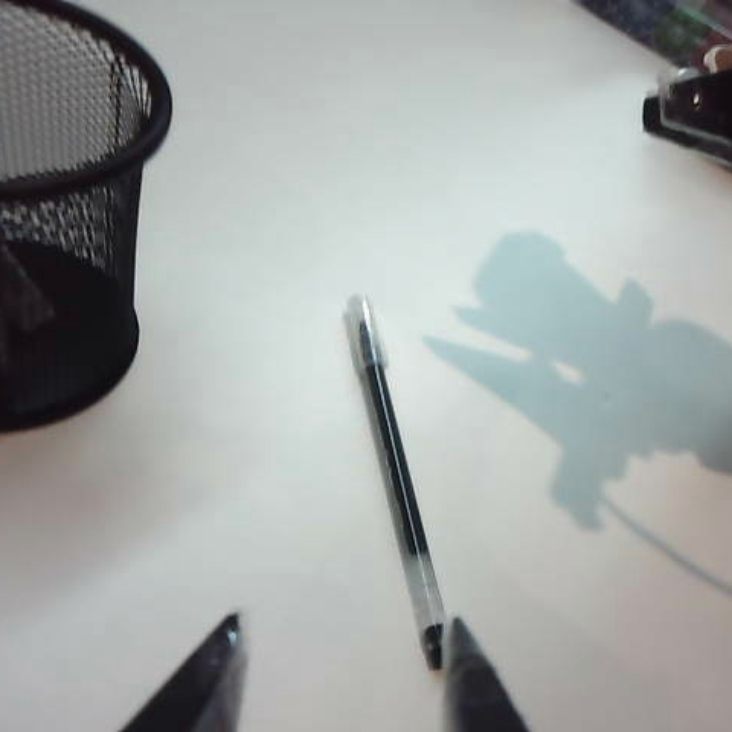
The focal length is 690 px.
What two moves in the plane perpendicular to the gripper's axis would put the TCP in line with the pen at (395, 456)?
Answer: right by 0.002 meters; down by 0.069 meters
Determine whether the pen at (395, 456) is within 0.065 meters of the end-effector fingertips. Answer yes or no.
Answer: no
